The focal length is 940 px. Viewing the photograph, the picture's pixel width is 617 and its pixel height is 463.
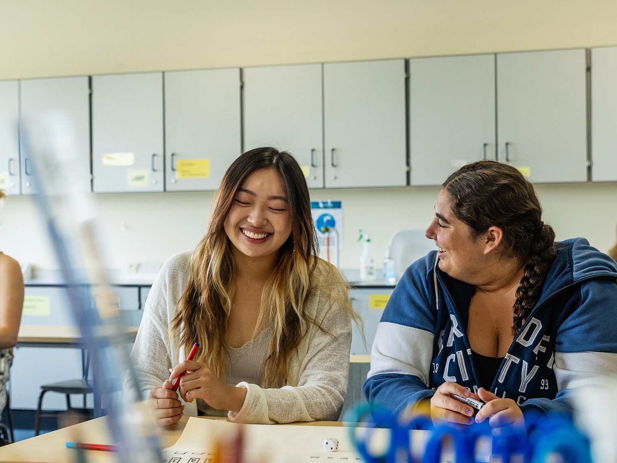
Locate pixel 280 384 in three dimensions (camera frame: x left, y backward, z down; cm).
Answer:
(7, -231, 38)

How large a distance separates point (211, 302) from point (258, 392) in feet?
1.16

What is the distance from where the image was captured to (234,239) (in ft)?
7.68

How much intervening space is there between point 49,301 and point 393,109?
2.50m

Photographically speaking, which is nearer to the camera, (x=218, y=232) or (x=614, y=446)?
(x=614, y=446)

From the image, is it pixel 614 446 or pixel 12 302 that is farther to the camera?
pixel 12 302

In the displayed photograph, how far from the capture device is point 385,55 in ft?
20.3

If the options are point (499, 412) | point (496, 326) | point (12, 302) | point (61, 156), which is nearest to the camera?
point (61, 156)

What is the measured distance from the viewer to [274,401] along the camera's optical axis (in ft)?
6.73

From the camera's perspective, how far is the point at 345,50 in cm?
626

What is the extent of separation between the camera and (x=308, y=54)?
20.7 feet

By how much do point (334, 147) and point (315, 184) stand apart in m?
0.27

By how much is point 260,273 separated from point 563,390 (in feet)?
2.74

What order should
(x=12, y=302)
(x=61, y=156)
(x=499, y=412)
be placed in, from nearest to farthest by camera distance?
(x=61, y=156) < (x=499, y=412) < (x=12, y=302)

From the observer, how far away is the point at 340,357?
2.32 meters

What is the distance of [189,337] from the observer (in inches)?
89.7

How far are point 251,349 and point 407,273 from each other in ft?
1.46

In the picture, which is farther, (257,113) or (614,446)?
(257,113)

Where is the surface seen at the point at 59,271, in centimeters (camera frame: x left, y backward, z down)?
(16, -60, 3)

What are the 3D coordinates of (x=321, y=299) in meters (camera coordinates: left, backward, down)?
(-0.03, -2.38, 0.17)

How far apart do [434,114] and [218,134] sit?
1422mm

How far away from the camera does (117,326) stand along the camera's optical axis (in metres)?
0.64

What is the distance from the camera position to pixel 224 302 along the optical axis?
2.34 m
